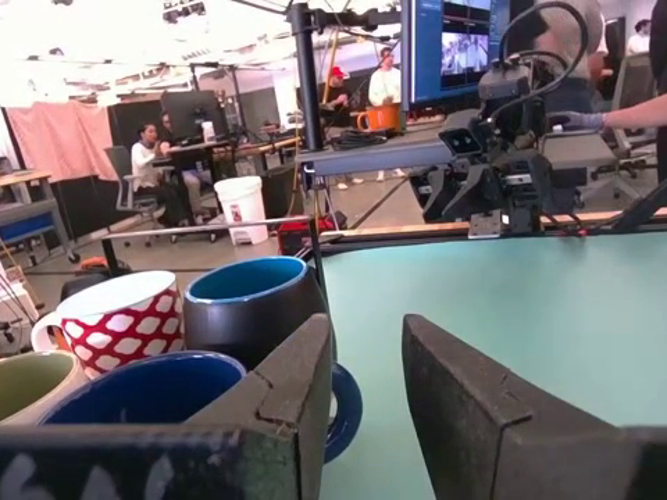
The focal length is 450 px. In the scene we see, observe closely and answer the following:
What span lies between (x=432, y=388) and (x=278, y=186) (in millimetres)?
3815

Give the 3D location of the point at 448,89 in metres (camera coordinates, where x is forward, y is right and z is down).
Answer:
(1.034, 0.262, -0.367)

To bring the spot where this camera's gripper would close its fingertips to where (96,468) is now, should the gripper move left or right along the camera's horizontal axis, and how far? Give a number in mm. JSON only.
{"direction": "left", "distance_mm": 27}

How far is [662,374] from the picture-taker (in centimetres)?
37.4

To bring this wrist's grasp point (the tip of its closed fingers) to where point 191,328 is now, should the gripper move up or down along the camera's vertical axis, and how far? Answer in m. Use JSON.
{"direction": "down", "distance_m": 0.030}

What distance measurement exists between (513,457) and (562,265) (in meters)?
0.627

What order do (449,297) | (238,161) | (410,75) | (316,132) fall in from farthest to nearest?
1. (238,161)
2. (316,132)
3. (410,75)
4. (449,297)

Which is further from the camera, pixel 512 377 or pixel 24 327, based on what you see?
pixel 24 327

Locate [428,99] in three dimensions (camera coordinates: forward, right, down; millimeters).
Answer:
(1008, 212, -336)

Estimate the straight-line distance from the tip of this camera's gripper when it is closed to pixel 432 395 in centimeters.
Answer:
2.9

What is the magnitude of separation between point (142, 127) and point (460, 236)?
12.821 feet

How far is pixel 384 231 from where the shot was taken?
86.9cm

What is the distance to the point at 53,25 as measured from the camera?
14.185ft

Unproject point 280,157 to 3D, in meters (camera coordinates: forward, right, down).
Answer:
(4.442, -0.530, -0.911)

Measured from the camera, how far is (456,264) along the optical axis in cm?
68.5

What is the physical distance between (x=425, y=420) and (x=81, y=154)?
4.346m

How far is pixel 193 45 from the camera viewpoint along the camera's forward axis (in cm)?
475.2

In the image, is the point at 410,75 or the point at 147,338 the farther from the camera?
the point at 410,75

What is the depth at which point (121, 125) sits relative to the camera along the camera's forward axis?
150.39 inches

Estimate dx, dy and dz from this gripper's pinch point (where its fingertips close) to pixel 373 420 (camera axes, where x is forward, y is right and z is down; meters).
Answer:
(0.272, 0.025, 0.125)

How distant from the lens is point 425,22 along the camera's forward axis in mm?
956

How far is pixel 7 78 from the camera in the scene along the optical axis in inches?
167.67

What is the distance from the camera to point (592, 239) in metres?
0.687

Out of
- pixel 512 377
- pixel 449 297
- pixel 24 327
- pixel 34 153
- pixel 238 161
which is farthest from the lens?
pixel 238 161

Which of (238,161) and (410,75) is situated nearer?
(410,75)

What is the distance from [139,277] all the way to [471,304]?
1.250 ft

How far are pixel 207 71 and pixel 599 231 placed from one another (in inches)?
191.54
